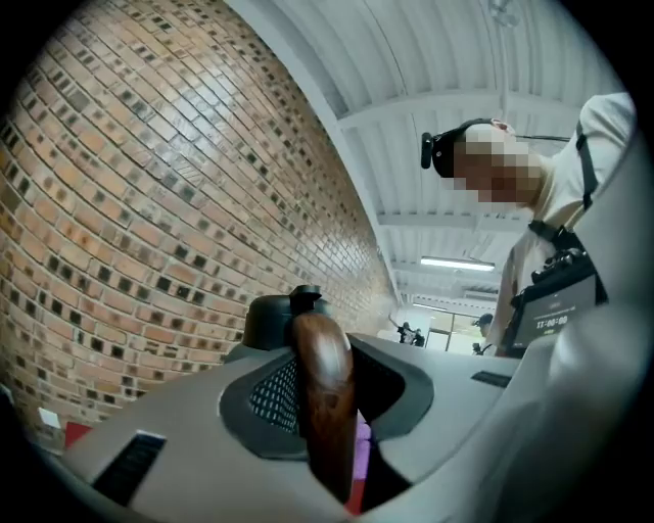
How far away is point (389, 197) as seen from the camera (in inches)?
80.16

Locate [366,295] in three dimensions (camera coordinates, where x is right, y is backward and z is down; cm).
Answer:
(61.6, -207.9, 56.3)

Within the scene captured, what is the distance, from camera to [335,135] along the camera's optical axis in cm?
109.4

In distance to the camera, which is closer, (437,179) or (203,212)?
(203,212)

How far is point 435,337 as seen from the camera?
14.158ft

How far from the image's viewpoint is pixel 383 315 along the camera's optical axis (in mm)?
3440

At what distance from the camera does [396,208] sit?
217.5 centimetres

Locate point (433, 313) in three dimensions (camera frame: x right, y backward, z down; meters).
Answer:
(3.942, -4.580, 2.039)

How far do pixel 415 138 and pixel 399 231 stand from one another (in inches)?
68.42

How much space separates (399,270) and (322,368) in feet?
13.337

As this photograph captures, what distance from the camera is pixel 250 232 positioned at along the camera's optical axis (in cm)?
64.8

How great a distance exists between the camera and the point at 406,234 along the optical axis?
104.54 inches

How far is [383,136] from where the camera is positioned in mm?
1286

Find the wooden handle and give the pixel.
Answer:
(326,392)

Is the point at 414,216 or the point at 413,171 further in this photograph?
the point at 414,216

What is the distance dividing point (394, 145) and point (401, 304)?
5.305 m

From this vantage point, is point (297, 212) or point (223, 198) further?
point (297, 212)

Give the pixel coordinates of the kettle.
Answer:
(273,319)

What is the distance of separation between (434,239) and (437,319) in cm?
380.8
